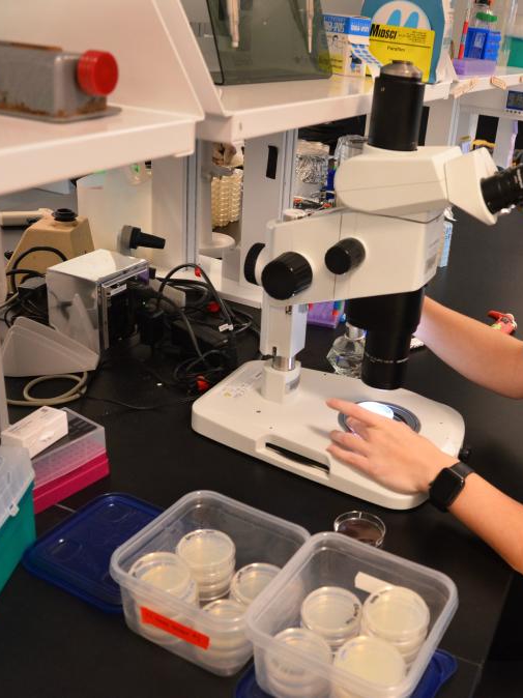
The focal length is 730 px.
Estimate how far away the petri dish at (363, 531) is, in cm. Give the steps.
Opposite edges: (334, 519), (385, 538)
Real size ≈ 7.7 cm
Size in pixels = √((385 - 334)² + (538 - 519)²) = 54 px
Distance = focal length · real size / size in pixels = 730 · 7.7 / 54 = 104.1 cm
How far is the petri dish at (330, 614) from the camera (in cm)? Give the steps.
Opposite edges: (333, 586), (334, 650)
Real size ≈ 7.5 cm
Size in pixels = √((334 - 333)² + (650 - 586)²) = 64 px
Distance = focal length · real size / size in pixels = 730 · 7.5 / 64 = 85.5 cm
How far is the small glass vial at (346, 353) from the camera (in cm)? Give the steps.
Opposite edges: (346, 322), (346, 376)
Real size ≈ 11.1 cm
Size in pixels = 376 - 322 = 54 px
Distance = focal length · real size / size in pixels = 730 · 11.1 / 54 = 150.1 cm
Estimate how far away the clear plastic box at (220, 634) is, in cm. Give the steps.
Opposite edges: (234, 499), (161, 647)
Real size ≈ 19.2 cm
Size in pixels = √((234 - 161)² + (647 - 499)²) = 165 px
Distance = focal length · real size / size in pixels = 730 · 19.2 / 165 = 84.9 cm
